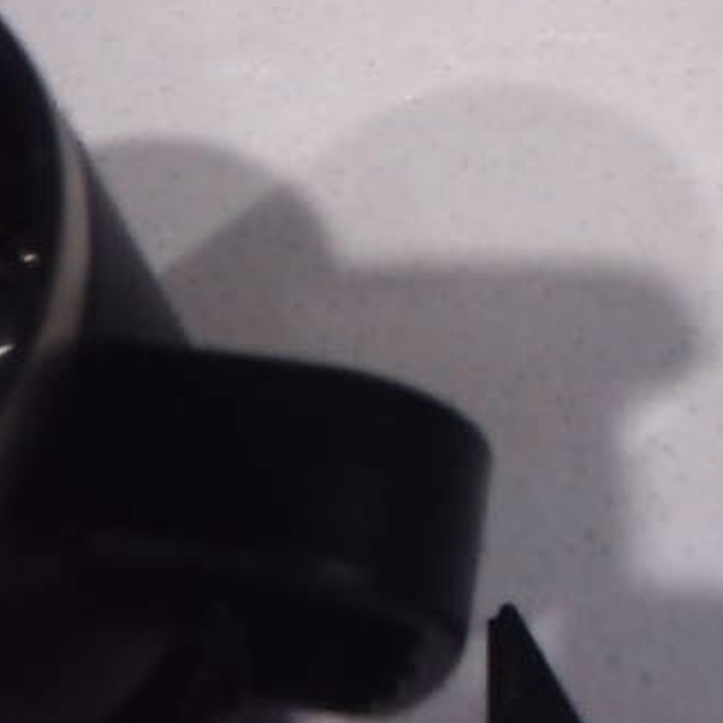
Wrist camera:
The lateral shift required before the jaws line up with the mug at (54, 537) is 2.2 cm left.
